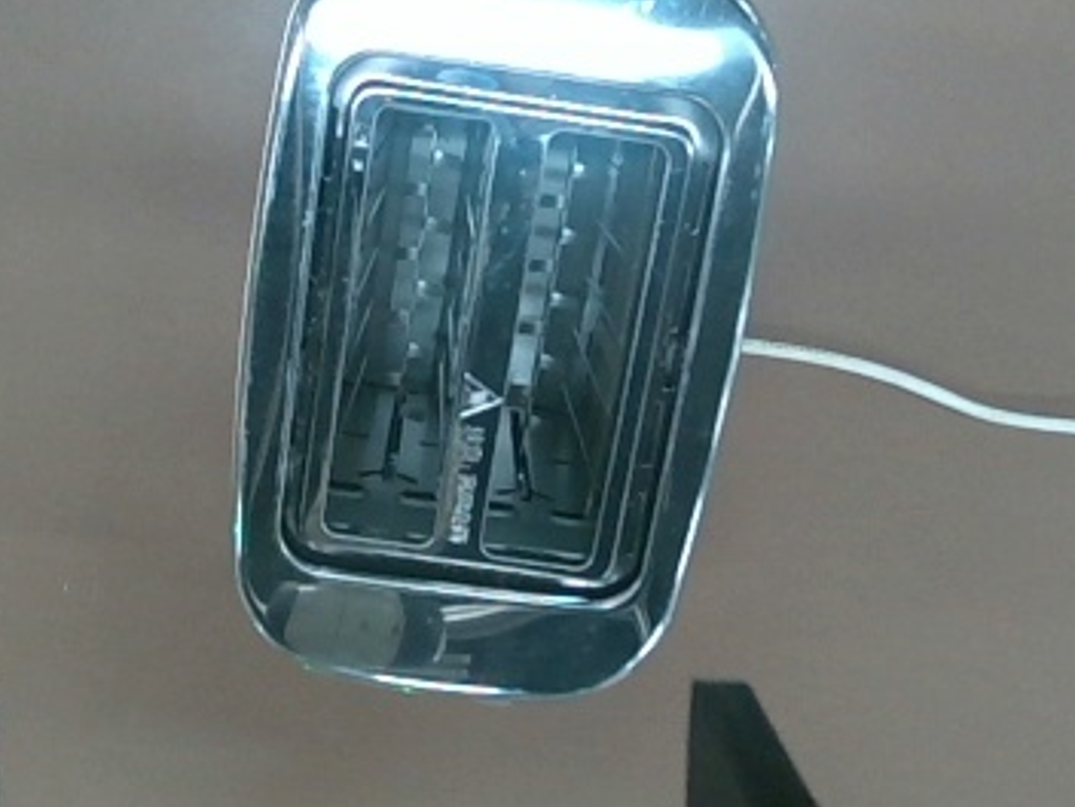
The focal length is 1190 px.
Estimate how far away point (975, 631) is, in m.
0.59
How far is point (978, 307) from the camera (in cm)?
55.1
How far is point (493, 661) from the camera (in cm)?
39.4
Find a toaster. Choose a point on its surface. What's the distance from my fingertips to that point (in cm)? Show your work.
Where the fingertips would meet: pixel (351, 707), depth ~ 16.4 cm
Toaster: pixel (499, 346), depth ~ 37.1 cm
Ahead = object depth - fingertip depth = 37.1 - 16.4 = 20.7 cm
Right of the fingertips ~ 3.3 cm
Down from the fingertips ~ -3.8 cm
Total distance = sqrt(ahead**2 + right**2 + down**2) = sqrt(20.7**2 + 3.3**2 + (-3.8)**2) = 21.3 cm
